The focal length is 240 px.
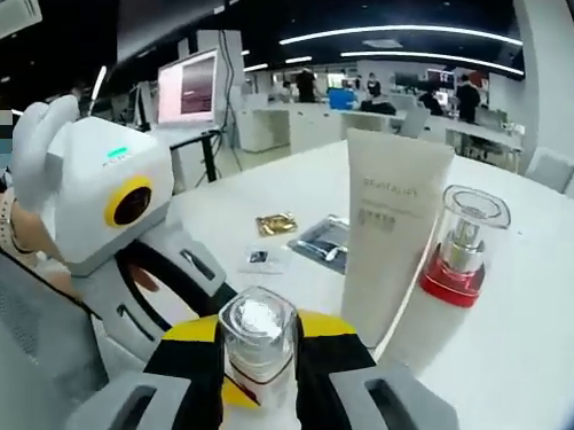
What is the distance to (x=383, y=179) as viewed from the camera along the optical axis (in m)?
0.122

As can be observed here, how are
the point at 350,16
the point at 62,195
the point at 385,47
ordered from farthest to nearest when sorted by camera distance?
the point at 385,47 > the point at 350,16 > the point at 62,195

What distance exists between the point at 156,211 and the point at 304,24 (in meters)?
5.197

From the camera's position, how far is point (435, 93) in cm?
369.4

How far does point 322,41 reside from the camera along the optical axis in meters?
4.281

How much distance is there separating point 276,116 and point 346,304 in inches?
152.37

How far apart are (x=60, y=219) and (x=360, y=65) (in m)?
5.759

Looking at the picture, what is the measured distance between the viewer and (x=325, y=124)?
2.601m

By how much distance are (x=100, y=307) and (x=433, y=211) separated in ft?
0.595

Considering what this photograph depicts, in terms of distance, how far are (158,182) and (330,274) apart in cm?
24.6

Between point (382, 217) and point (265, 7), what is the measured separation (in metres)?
4.561

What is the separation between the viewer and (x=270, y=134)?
3.759 m

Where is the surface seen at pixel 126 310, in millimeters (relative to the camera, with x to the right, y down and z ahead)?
(-85, 53, 103)

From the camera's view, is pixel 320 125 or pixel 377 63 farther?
pixel 377 63

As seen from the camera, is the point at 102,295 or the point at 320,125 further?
the point at 320,125

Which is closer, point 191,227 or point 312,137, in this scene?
point 191,227

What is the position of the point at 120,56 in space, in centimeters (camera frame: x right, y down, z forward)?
(-63.6, -63.0, 63.5)

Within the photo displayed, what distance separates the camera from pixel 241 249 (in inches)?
13.90

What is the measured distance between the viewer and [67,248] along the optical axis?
74 mm

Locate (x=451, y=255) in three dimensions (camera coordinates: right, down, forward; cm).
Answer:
(8.5, 2.1, 10.2)

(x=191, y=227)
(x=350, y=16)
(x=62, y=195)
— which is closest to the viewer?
(x=62, y=195)

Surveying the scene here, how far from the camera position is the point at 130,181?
83mm

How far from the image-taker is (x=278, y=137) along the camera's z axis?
12.658 feet
